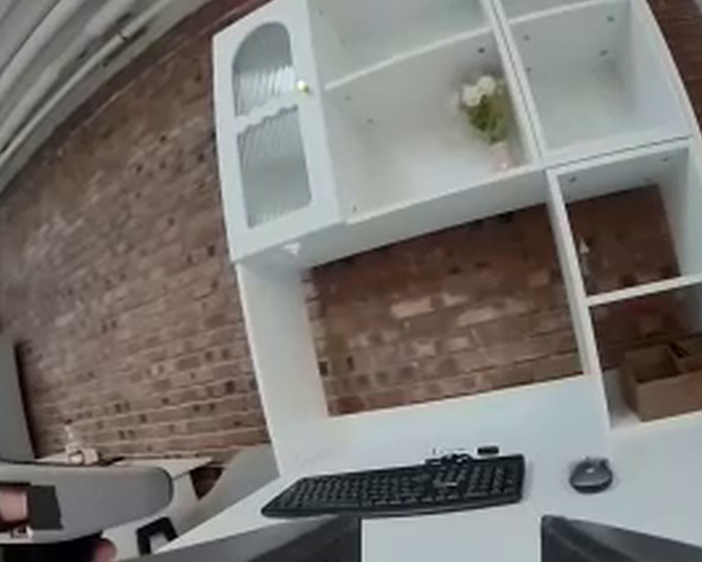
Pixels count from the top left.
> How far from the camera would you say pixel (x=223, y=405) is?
54.3 in
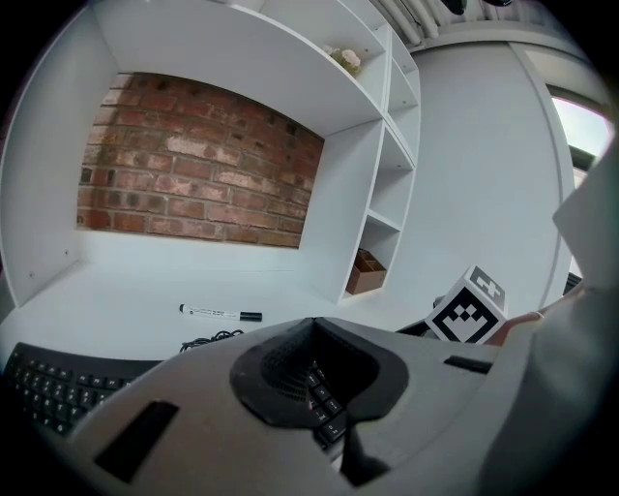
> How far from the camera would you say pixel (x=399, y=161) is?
17.1 in
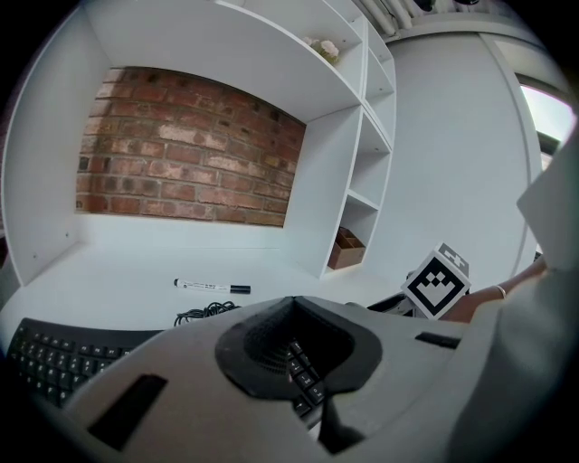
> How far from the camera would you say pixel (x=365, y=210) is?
20.9 in
